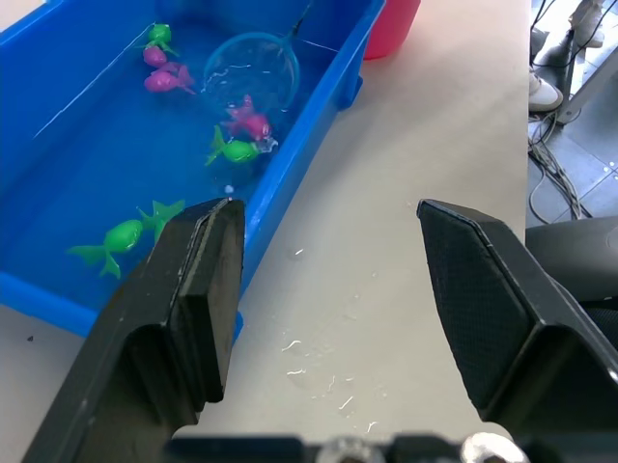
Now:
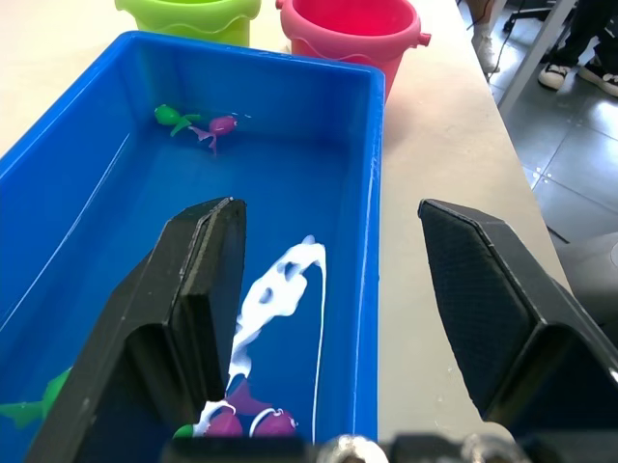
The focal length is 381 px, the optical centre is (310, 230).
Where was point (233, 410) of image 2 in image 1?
hidden
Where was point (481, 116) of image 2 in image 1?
[508, 69]
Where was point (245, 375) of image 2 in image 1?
hidden
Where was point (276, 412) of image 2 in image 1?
hidden
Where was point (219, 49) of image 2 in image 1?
out of view
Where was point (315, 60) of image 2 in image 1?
out of view
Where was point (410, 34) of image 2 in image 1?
out of view
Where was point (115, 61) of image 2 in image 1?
out of view
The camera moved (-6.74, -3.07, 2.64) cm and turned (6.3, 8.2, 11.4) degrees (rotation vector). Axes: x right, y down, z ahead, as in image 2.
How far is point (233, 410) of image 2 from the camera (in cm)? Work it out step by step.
Match in image 1: hidden, so can't triangulate
Depth by eye ≈ 17.4 cm
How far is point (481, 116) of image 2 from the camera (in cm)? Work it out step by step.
Match in image 1: (508, 69)
Lens distortion: small
Without the rotation = (508, 69) rotated by (-6.3, -8.2, -11.4) degrees = (409, 96)
Disparity in x = 409 - 481 = -72 px
Pixels from centre = 409 - 310 = 99 px
Depth = (focal length * move right - pixels from centre * move ahead) / disparity = (381 * (-6.74) - 99 * 2.64) / (-72) = (-2567.94 - 261.36) / (-72) = -2829.3 / (-72) = 39.3 cm
